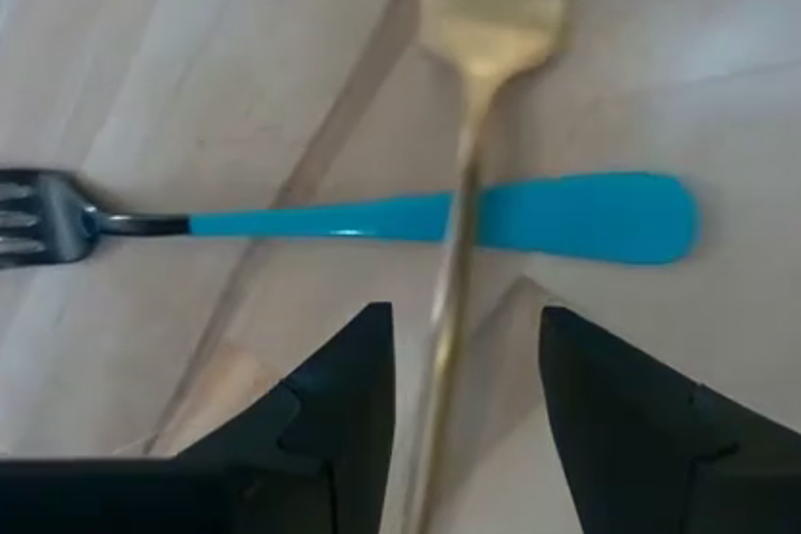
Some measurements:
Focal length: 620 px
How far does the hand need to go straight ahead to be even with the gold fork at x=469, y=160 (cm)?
1.9 centimetres
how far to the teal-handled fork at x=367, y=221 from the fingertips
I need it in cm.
3.1 centimetres
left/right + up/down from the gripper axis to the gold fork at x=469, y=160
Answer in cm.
0.1 centimetres to the right, then 2.6 centimetres up
